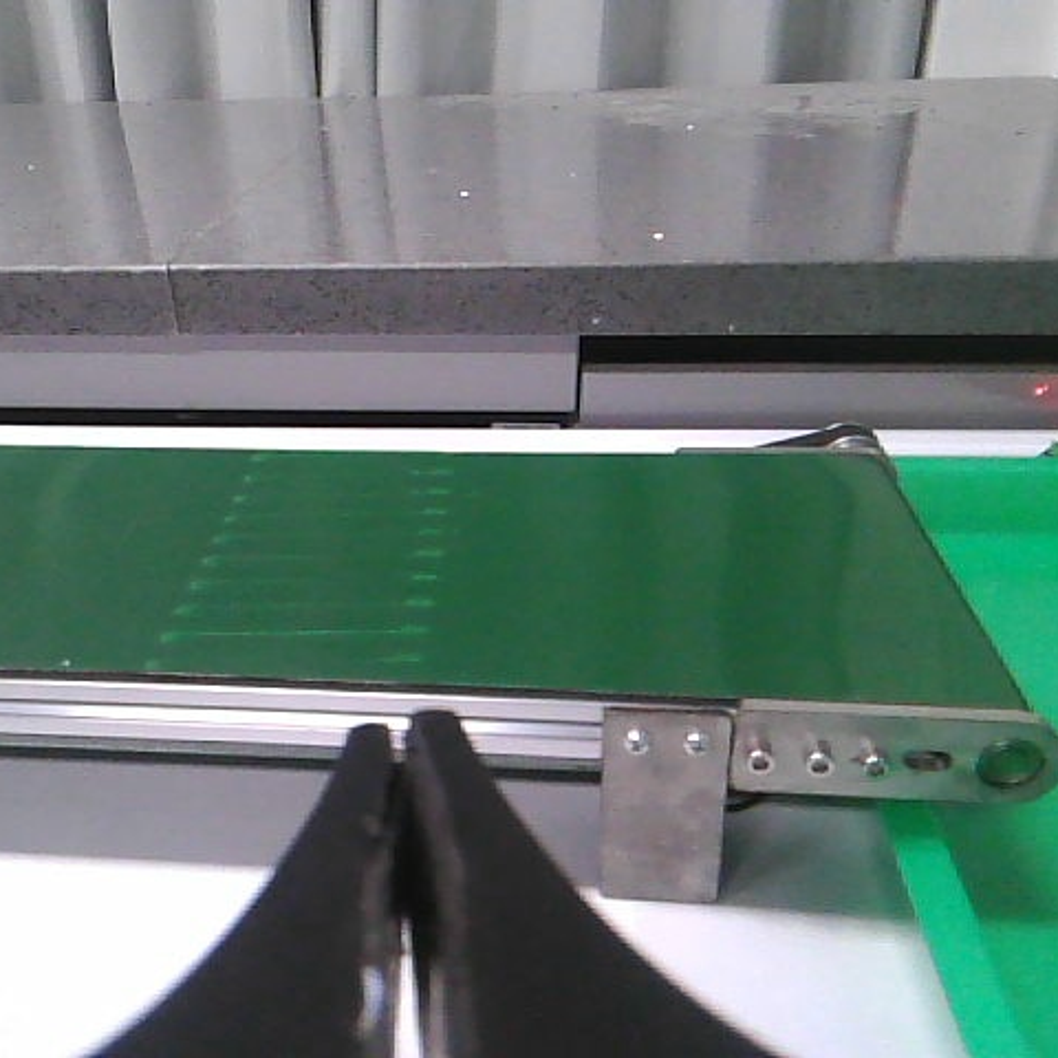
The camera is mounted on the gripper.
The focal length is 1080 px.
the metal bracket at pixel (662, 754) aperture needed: 3 cm
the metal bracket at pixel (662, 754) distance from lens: 28 cm
